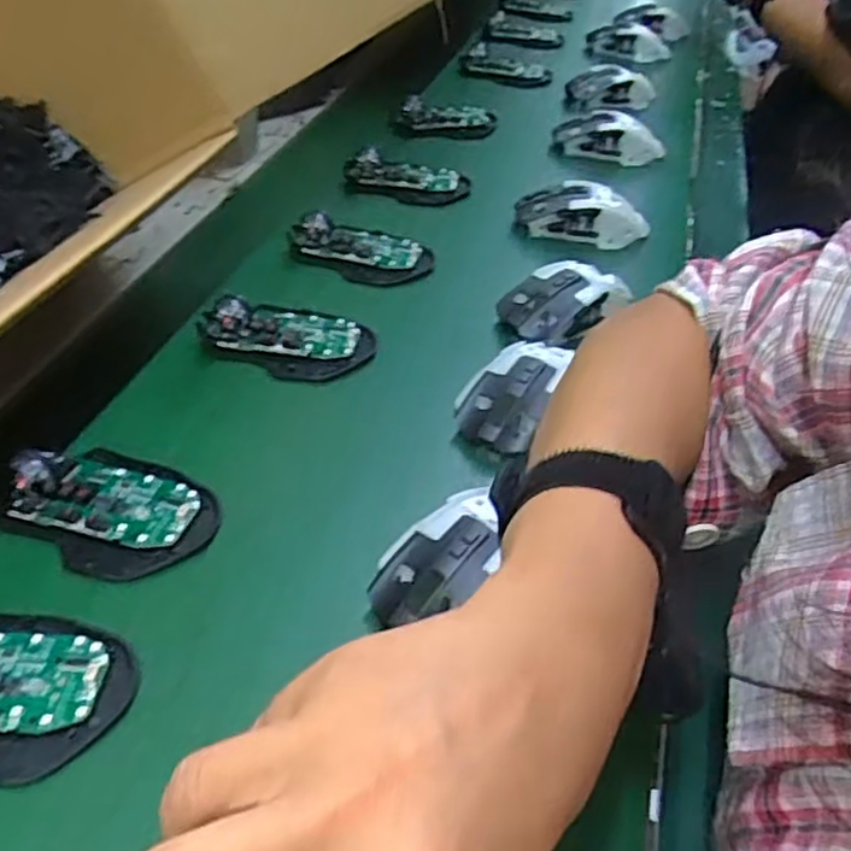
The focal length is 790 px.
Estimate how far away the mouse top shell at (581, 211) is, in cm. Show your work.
Opposite edges: (514, 205), (650, 228)
True size: about 12.0 cm
Size in the image = sqrt((650 - 514)^2 + (228 - 205)^2) = 138 px
Depth = focal length * true size / size in the image = 790 * 12.0 / 138 = 68.7 cm
